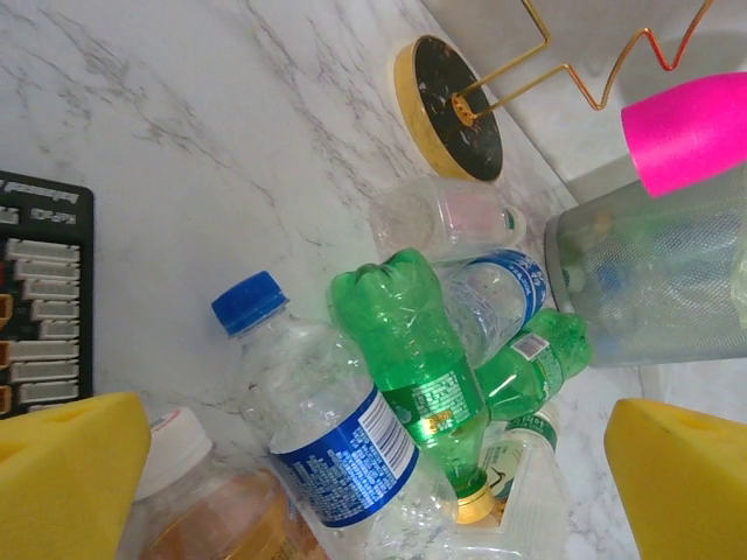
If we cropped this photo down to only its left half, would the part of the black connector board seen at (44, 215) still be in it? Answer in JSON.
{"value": "yes"}
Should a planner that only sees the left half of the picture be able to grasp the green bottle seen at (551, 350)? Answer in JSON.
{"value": "no"}
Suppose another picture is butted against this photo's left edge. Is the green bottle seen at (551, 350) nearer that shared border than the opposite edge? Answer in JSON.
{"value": "no"}
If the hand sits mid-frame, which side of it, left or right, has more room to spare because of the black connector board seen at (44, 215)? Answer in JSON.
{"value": "right"}
